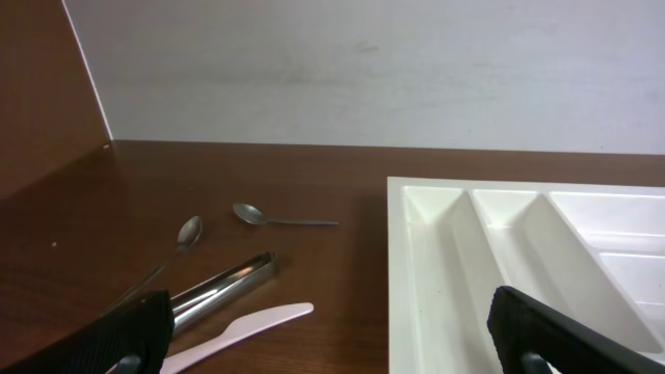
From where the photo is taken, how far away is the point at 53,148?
0.574 m

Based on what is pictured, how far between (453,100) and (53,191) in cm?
65.3

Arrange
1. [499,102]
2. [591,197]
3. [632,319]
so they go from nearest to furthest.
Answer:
[632,319], [591,197], [499,102]

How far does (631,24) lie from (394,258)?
1.671ft

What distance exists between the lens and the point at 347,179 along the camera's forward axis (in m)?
0.520

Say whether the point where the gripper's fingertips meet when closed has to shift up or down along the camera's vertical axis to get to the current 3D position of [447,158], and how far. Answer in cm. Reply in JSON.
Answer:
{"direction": "up", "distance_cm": 8.4}

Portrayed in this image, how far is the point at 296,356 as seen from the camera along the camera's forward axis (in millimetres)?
266

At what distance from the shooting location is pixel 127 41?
0.589 meters

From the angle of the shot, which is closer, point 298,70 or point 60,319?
point 60,319

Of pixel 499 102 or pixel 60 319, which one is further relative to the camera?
pixel 499 102

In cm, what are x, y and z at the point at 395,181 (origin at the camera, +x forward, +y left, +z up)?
(40.5, -7.4, 0.8)

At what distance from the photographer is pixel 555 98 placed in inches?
21.20

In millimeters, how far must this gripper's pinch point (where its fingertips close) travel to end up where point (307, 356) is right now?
198

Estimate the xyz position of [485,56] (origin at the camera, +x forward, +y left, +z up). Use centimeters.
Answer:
(52.4, -23.8, 20.5)

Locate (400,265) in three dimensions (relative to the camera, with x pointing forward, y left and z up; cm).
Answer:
(29.0, -5.7, -6.7)

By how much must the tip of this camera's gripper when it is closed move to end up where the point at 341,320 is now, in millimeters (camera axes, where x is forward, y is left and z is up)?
(200, -8, -83)

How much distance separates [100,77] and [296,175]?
0.436m

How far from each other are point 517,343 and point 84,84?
77.5 centimetres

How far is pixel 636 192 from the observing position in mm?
371

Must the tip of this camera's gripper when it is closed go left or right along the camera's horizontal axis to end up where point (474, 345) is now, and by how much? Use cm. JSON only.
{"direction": "right", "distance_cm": 11.8}

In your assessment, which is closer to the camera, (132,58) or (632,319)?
(632,319)

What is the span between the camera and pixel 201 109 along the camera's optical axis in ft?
2.077

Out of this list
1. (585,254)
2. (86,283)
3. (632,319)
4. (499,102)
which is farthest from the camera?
(499,102)

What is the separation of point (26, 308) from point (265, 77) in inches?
17.48

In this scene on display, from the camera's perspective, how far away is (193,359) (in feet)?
0.866

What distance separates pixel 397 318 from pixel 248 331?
0.127 metres

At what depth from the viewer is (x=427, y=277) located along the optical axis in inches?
13.65
